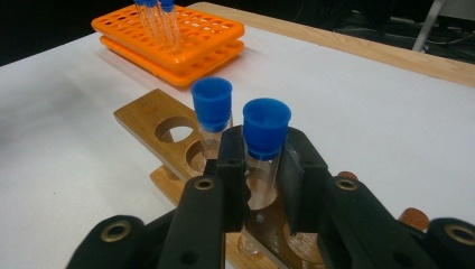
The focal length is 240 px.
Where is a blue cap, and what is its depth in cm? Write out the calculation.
Location: (266, 112)
Edge pixels: (267, 99), (267, 159)
Span in pixels = 159 − 99 = 60 px
True span ≈ 2.0 cm
Depth = focal length × true span ÷ span in pixels = 240 × 2.0 ÷ 60 = 8.0 cm
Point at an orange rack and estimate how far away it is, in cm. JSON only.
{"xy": [210, 33], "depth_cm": 32.4}
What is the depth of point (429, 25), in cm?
125.6
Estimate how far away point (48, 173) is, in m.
0.24
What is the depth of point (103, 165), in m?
0.24
